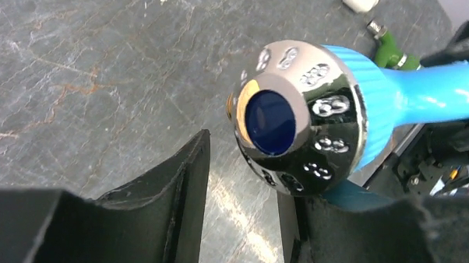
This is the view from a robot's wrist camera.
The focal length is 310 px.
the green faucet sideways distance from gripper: Right 22.5 cm
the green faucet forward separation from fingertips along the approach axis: 26.9 cm
